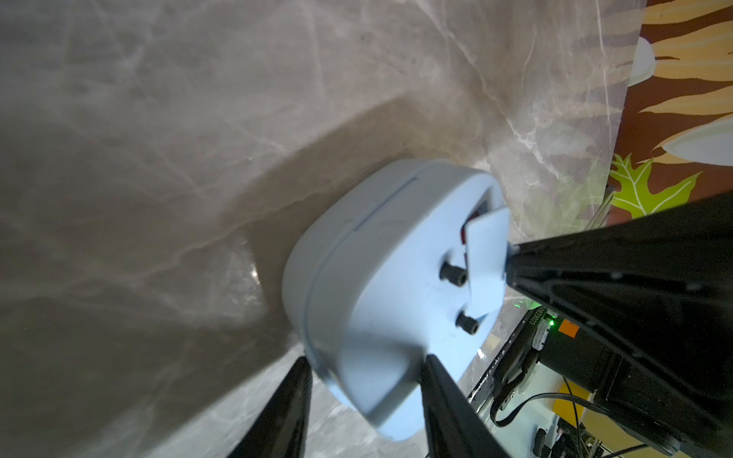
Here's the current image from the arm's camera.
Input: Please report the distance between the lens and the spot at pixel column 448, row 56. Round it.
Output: I'd say 12cm.
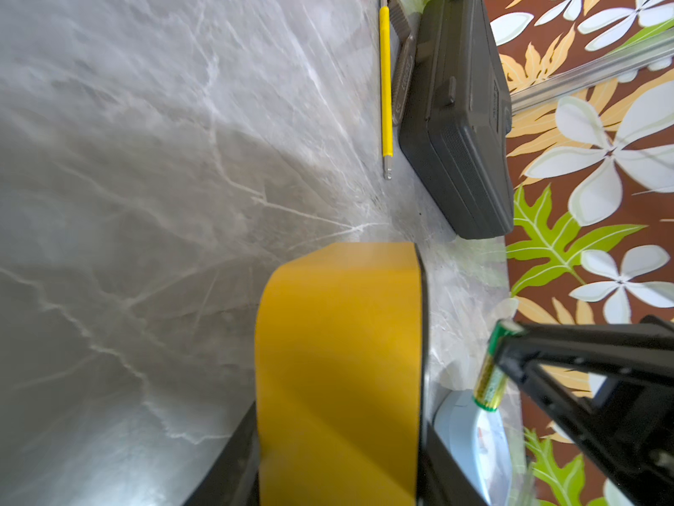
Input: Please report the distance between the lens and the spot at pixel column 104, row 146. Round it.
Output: I'd say 10cm.
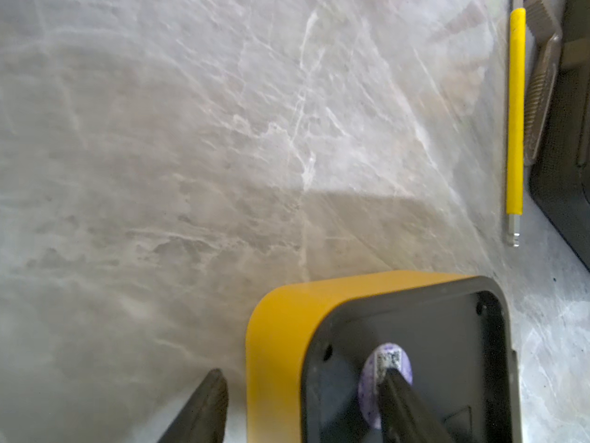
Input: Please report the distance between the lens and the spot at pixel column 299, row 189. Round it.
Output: I'd say 13cm.
